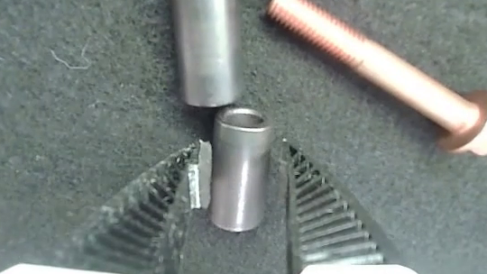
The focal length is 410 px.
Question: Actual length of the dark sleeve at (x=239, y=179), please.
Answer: 38 mm

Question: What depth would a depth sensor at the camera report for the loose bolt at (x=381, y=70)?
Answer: 119 mm

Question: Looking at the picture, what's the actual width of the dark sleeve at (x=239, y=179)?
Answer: 16 mm

